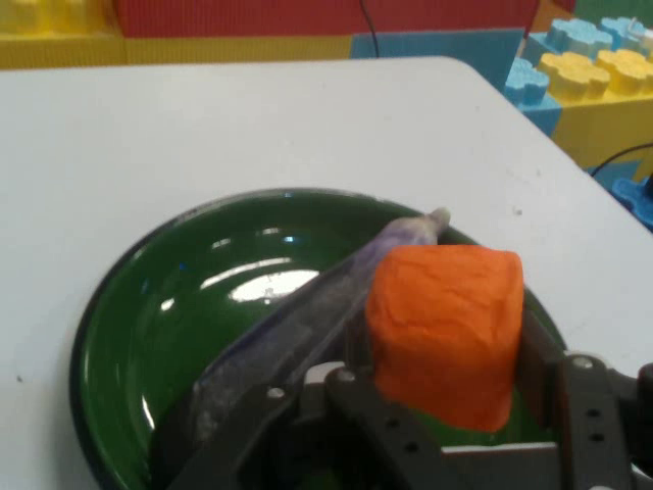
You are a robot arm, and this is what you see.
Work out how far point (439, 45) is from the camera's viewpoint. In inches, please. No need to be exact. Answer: 36
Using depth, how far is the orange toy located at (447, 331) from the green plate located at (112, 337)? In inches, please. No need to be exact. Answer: 7
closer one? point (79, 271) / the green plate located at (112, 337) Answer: green plate located at (112, 337)
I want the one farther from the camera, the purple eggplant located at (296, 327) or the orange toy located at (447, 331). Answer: purple eggplant
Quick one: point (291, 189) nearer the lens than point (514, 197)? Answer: yes
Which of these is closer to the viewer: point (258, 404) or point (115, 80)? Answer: point (258, 404)
